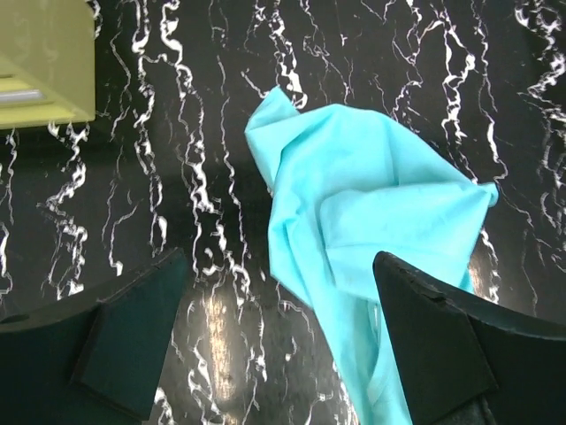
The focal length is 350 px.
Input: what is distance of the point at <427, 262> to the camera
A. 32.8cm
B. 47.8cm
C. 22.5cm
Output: A.
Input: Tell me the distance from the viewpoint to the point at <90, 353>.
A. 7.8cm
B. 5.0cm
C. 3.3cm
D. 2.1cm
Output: A.
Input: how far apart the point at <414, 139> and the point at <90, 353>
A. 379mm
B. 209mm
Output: A.
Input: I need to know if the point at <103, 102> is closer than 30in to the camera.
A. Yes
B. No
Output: A.
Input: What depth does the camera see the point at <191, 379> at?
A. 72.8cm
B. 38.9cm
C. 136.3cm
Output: B.
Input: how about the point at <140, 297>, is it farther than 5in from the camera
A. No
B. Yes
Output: A.
